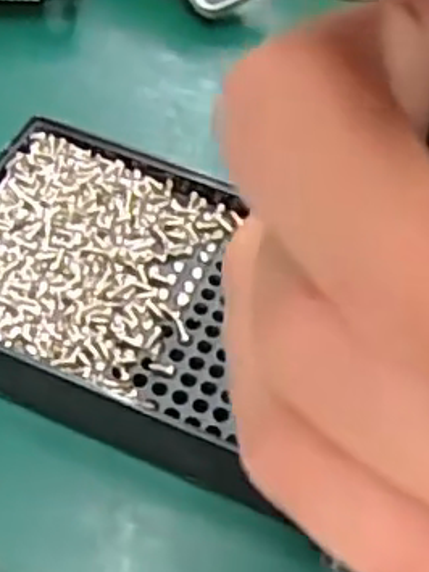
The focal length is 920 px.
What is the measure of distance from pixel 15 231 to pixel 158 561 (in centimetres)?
10.4

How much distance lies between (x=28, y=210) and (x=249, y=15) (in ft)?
0.554

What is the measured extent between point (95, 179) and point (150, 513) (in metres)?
0.106

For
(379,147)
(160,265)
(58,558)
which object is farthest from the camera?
(160,265)

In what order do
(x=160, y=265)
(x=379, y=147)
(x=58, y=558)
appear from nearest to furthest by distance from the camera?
(x=379, y=147), (x=58, y=558), (x=160, y=265)

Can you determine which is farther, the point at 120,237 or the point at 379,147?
the point at 120,237

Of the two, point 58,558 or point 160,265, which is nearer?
point 58,558

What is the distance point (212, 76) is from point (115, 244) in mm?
110

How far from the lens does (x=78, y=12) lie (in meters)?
0.381

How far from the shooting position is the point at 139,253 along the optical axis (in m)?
0.284

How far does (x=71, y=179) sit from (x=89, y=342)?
0.061 meters

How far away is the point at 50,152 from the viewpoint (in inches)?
11.88

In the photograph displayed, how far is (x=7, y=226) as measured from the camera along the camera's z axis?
0.279 meters

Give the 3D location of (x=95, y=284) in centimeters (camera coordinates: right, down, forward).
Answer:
(-3.5, -0.1, 27.2)

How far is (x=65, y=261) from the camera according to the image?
0.275 meters

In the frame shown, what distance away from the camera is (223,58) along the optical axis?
37.7cm

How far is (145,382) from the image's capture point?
0.259 metres

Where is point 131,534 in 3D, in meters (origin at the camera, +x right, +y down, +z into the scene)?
(-0.022, 0.064, 0.248)

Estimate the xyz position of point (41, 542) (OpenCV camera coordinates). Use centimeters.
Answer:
(-4.5, 6.5, 24.3)

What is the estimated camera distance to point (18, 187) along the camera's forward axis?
11.36 inches

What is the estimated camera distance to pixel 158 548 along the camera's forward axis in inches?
9.68
